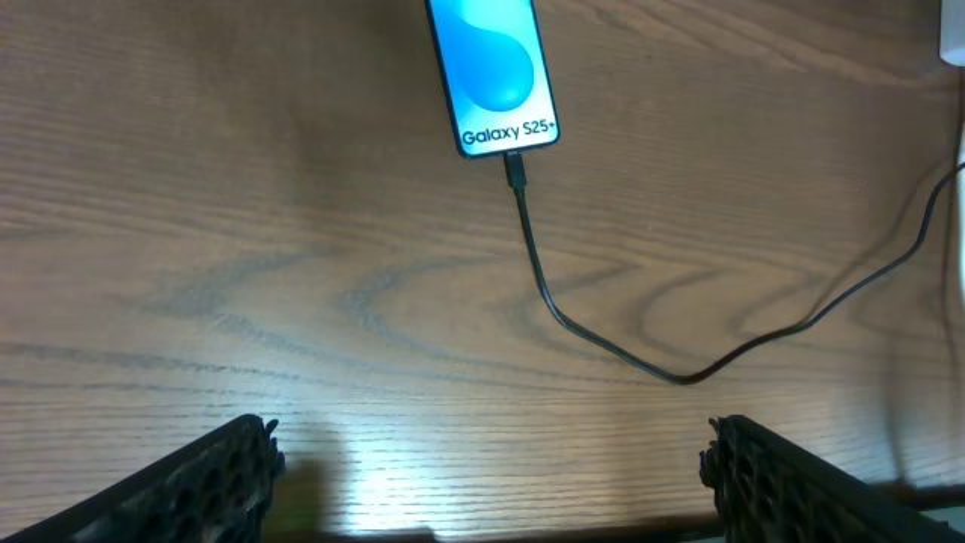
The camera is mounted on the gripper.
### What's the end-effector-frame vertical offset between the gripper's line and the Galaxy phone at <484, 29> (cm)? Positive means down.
-7

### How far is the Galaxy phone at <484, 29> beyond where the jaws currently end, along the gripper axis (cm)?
30

